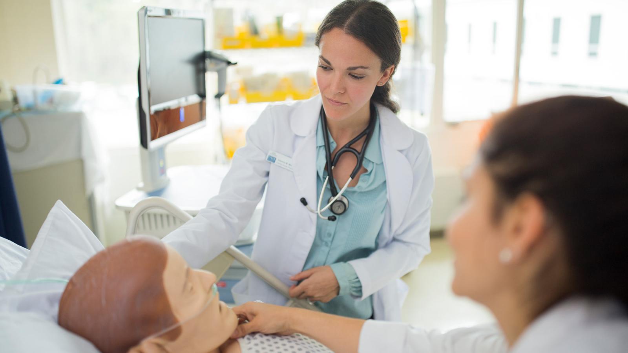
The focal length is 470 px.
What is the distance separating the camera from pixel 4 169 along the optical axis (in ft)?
6.21

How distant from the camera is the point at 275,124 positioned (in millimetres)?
1522

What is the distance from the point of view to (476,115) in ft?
12.6

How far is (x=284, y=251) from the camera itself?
1.50 meters

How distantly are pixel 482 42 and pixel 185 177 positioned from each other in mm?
2722

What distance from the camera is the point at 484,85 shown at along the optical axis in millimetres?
3883

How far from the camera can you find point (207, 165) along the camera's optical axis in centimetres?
294

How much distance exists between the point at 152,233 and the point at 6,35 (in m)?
1.80

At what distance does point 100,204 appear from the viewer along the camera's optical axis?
9.00 feet

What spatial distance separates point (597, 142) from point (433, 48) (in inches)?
125

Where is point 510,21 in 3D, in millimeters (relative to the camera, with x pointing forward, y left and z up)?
(3547, -1477, 1165)

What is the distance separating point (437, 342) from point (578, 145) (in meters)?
0.64

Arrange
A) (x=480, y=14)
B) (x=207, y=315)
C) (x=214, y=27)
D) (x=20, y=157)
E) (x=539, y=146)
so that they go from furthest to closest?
1. (x=480, y=14)
2. (x=214, y=27)
3. (x=20, y=157)
4. (x=207, y=315)
5. (x=539, y=146)

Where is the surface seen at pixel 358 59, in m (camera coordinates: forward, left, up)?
(1.37, -0.13, 0.34)

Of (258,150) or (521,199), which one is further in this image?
(258,150)

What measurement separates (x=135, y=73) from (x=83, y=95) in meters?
0.62

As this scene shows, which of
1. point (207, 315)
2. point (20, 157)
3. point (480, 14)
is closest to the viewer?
point (207, 315)

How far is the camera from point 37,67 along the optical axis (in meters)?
2.77

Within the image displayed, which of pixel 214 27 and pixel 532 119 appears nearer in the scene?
pixel 532 119

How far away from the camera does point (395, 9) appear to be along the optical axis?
3.52 metres

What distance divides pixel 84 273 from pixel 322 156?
0.84 meters

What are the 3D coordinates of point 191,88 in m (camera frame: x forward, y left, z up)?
(2.22, 0.58, 0.41)
